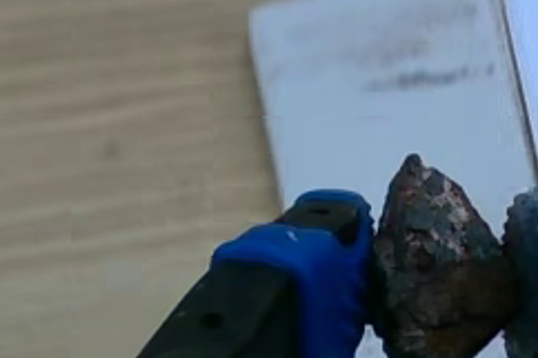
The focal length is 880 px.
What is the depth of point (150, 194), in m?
0.22
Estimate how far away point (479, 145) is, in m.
0.21
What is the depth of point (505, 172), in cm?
21.1
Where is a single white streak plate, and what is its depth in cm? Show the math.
Pixel: (390, 114)
Edge pixels: (269, 140), (515, 89)
Span in the image = √((515 − 269)² + (140 − 89)²) = 251 px
True span ≈ 6.1 cm
Depth = focal length × true span ÷ span in the image = 880 × 6.1 ÷ 251 = 21.4 cm
